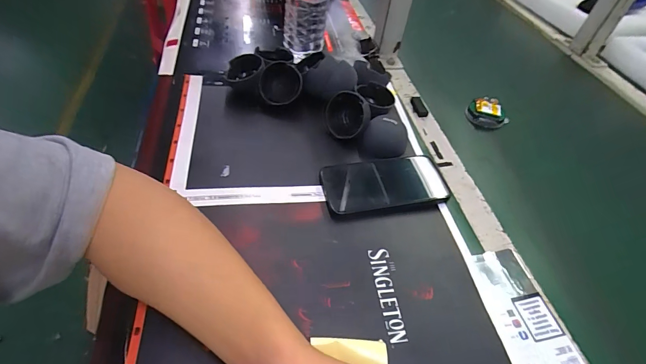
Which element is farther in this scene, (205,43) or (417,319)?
(205,43)

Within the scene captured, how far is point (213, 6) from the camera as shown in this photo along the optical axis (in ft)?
2.329

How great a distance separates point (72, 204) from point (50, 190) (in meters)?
0.018

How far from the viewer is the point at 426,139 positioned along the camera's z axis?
1.596 ft

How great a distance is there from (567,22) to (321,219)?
0.934m

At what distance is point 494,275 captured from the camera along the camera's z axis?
13.62 inches

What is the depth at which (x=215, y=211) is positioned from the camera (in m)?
0.367

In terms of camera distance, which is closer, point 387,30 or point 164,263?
point 164,263

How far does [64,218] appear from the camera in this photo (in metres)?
0.260

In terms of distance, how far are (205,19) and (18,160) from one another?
0.489 metres

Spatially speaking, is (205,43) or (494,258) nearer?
(494,258)

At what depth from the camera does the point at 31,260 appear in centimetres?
27.7

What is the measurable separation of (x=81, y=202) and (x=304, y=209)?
205 mm

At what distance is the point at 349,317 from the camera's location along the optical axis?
0.305 meters

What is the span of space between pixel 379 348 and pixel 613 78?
2.411 ft

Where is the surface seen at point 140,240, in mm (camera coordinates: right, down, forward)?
(-144, 46, 268)

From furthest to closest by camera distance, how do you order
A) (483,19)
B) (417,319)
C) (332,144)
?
(483,19), (332,144), (417,319)

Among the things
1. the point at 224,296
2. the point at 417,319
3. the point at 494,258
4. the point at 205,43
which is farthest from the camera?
the point at 205,43

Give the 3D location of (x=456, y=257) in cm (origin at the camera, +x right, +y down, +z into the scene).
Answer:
(14.0, 7.9, 36.0)

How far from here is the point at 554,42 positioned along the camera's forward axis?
77.8cm

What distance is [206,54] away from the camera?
1.847 feet

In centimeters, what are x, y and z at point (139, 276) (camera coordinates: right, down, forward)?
(-14.6, 7.5, 27.1)

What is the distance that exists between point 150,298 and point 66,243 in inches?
3.09
